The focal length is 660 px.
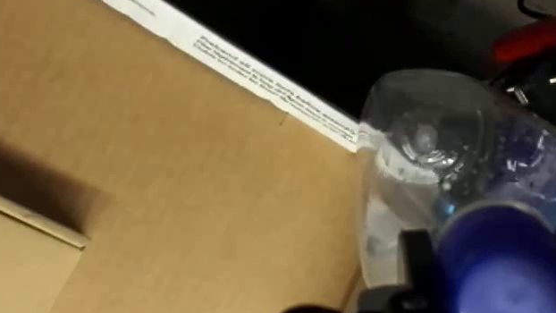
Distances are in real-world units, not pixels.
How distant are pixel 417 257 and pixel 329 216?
21.7 cm

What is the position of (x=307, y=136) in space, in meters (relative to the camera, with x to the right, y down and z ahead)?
(0.017, -0.011, 0.361)

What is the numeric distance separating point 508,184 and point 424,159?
2.6 cm

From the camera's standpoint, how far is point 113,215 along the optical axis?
0.33m

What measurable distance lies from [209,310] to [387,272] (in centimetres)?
16.8

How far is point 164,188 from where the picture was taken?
1.106 ft

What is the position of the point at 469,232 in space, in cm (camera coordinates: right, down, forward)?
(4.4, 1.7, 14.5)

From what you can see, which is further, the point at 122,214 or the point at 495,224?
the point at 122,214

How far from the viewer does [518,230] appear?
14.0 cm

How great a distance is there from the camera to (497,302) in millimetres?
137

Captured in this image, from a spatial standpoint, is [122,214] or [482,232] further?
[122,214]

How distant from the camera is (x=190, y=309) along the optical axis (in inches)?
13.36

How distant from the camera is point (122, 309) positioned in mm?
329

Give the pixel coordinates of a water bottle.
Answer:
[442,139]

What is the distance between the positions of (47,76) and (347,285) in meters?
0.18

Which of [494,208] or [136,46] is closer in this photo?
[494,208]

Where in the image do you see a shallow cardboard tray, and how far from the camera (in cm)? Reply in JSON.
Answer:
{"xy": [185, 188], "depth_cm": 34.0}

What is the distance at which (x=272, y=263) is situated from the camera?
0.35 meters

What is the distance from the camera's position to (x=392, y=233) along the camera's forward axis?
193 mm
